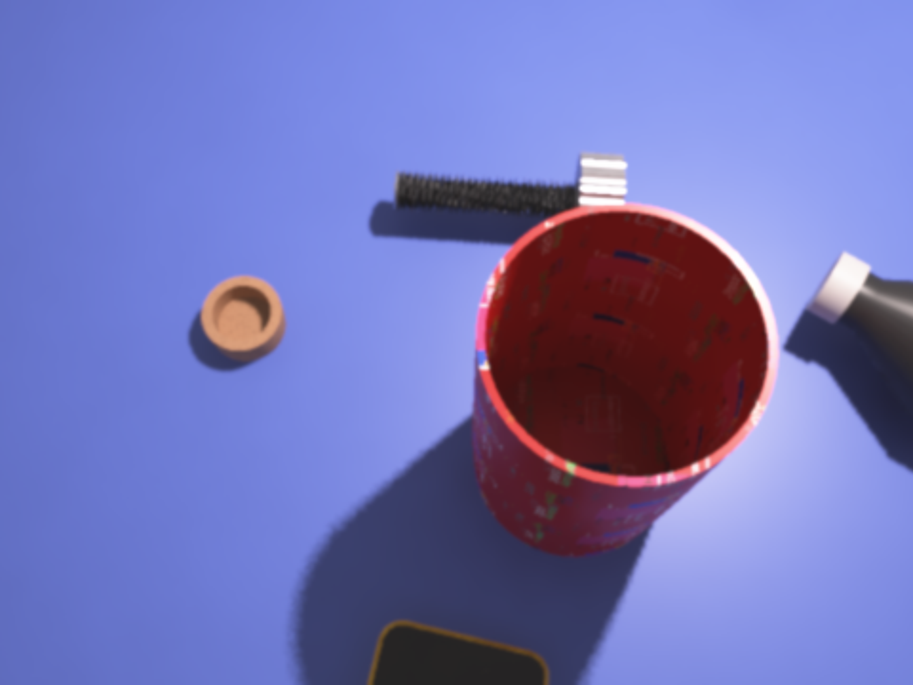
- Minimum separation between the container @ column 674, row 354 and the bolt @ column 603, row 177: 4.9 cm
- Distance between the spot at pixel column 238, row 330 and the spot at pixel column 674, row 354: 20.6 cm
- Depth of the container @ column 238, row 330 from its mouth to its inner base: 1.3 cm
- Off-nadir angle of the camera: 20°
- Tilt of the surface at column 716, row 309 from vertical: 0°
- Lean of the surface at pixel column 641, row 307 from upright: 1°
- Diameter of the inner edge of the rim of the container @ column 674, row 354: 8.9 cm
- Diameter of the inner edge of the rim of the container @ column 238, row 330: 2.8 cm
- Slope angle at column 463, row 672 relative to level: 0°
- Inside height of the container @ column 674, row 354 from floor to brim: 15.6 cm
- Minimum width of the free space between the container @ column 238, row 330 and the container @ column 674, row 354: 10.2 cm
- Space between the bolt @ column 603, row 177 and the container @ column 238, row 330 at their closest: 6.9 cm
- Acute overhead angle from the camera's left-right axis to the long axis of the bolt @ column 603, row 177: 4°
